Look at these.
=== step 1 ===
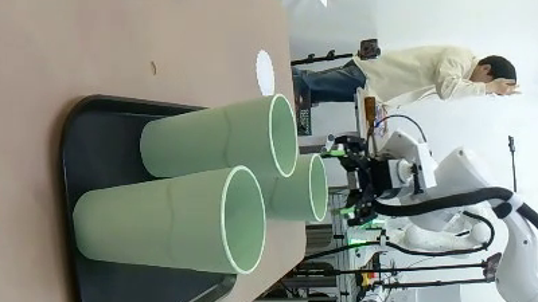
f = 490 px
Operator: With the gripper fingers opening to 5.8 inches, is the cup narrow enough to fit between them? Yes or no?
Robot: yes
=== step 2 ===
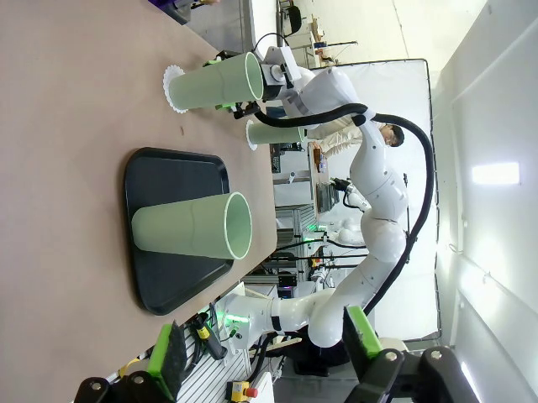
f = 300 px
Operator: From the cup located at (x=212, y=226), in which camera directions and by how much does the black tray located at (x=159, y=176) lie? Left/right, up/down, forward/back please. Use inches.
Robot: left 4.4 / up 2.9 / forward 5.3
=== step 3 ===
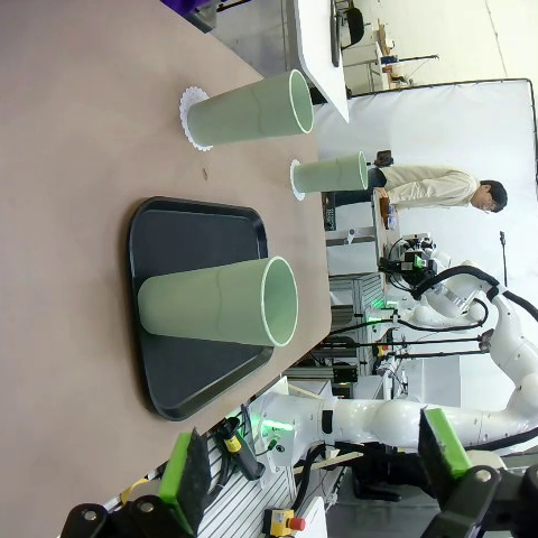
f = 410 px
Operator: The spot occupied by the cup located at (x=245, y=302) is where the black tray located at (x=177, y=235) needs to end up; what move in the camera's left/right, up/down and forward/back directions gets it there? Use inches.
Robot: right 4.4 / down 2.9 / back 5.5
